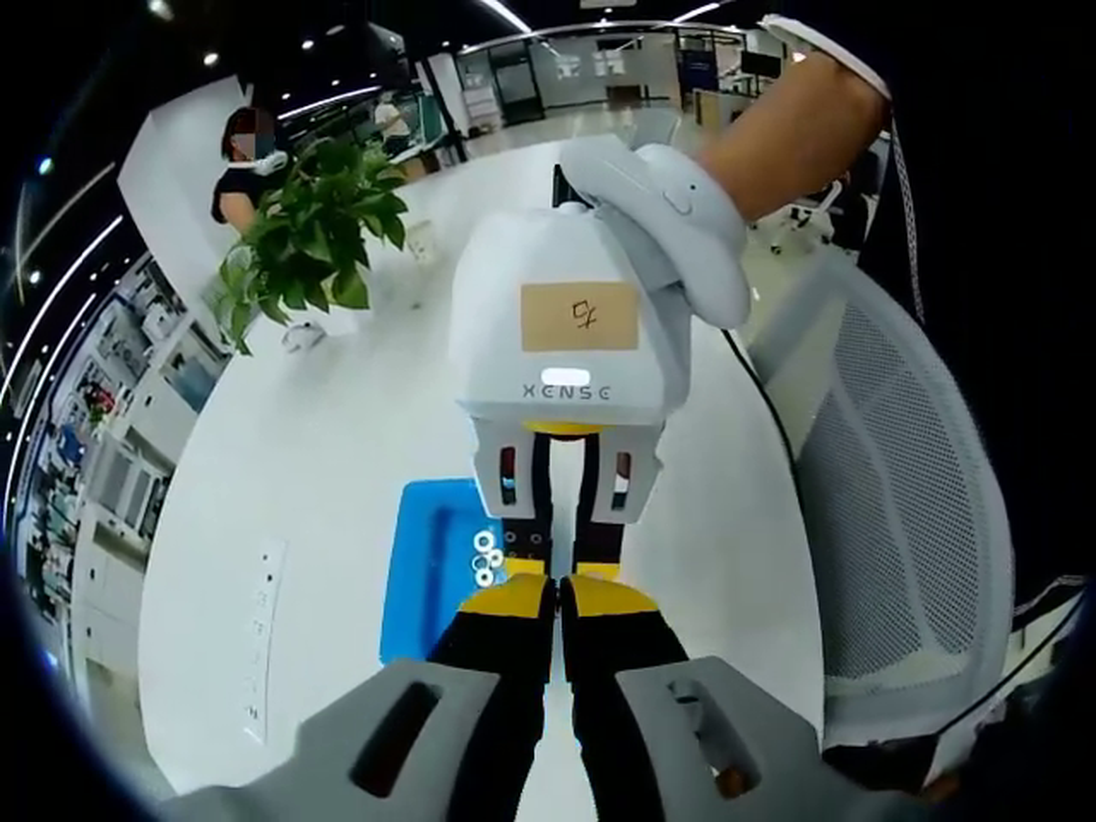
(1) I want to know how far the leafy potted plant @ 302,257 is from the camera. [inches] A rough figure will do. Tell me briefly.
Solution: The depth of the leafy potted plant @ 302,257 is 16 inches.
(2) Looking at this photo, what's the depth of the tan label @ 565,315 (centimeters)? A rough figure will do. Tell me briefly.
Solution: The depth of the tan label @ 565,315 is 8 centimeters.
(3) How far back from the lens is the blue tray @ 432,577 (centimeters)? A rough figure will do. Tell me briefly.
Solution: The blue tray @ 432,577 appears at a camera distance of 29 centimeters.
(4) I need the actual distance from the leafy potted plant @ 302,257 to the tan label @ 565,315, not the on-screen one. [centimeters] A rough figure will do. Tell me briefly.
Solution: The distance separating the leafy potted plant @ 302,257 and the tan label @ 565,315 is roughly 53 centimeters.
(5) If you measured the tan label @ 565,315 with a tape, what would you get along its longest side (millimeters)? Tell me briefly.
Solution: Taking its longest dimension, the tan label @ 565,315 measures about 26 millimeters.
